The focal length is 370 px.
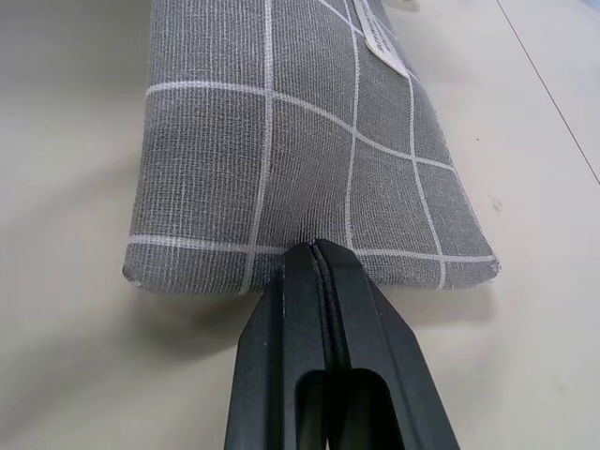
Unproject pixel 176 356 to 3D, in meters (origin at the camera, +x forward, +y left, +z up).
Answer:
(0.094, 0.030, -0.034)

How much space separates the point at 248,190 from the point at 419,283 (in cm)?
6.2

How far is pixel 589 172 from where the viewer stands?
0.730 feet

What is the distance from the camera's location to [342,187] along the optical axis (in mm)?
111

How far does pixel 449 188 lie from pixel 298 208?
0.07 m

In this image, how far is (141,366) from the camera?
0.298 feet

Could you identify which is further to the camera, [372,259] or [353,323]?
[372,259]

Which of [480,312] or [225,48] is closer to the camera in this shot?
[225,48]

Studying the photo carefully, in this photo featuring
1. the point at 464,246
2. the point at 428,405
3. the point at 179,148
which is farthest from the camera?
the point at 464,246

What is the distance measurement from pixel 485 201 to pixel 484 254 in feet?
0.15

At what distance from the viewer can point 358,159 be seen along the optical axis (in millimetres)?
117

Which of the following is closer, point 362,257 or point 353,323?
point 353,323

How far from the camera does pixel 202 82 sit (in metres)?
0.09

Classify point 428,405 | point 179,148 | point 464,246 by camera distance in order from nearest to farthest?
point 428,405 → point 179,148 → point 464,246

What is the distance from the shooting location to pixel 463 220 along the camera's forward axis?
0.443 feet

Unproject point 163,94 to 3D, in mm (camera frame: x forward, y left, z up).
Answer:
(86, 31, 31)

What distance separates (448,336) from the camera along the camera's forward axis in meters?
0.13

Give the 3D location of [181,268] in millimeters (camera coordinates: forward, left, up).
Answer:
(80, 25, -10)

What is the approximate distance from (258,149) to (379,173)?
4.9 centimetres

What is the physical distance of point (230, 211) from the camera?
0.09 meters

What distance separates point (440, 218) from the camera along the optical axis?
0.423ft

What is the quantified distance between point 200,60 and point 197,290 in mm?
54
